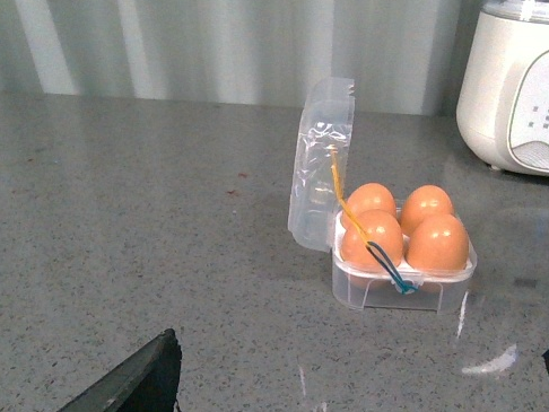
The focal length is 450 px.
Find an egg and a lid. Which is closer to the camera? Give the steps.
Egg: at (438, 239), depth ≈ 30.1 cm
Lid: at (328, 115), depth ≈ 26.1 cm
Compare the depths: 26.1 < 30.1
Closer to the camera: lid
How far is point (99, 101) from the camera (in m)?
0.729
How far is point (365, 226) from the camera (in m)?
0.304
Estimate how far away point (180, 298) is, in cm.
31.9
